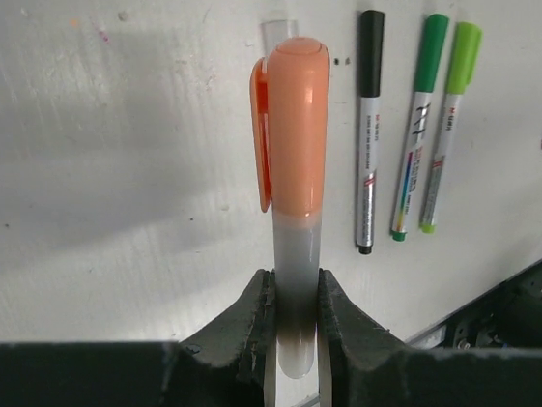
(1) Tell me how far into the scene the orange cap sits, measured from the camera. Report lengths in meters.
Solution: 0.083 m.
